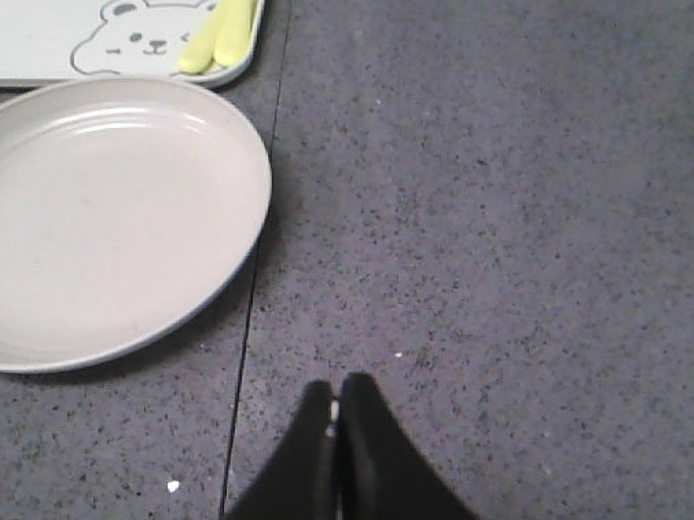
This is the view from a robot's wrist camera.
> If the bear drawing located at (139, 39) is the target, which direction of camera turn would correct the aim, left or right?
Left
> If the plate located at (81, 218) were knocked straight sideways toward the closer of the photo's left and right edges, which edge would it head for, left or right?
Left
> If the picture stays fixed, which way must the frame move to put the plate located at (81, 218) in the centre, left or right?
Left
